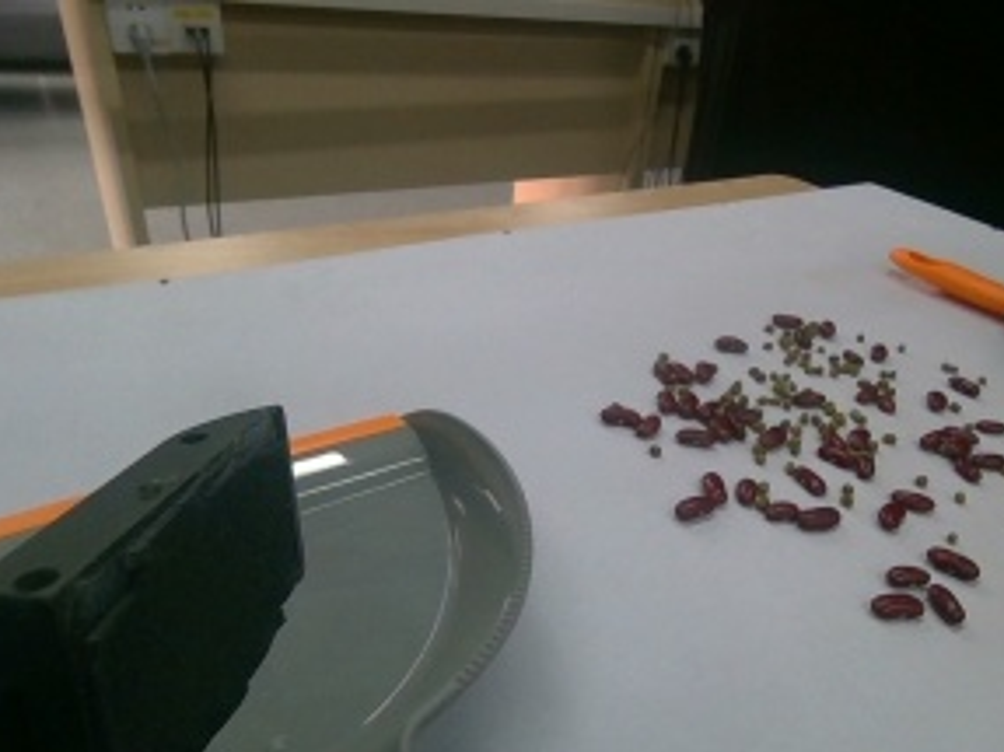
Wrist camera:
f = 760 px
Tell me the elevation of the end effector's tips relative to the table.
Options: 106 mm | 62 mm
106 mm
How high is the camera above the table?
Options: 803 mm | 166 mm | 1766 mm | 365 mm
166 mm
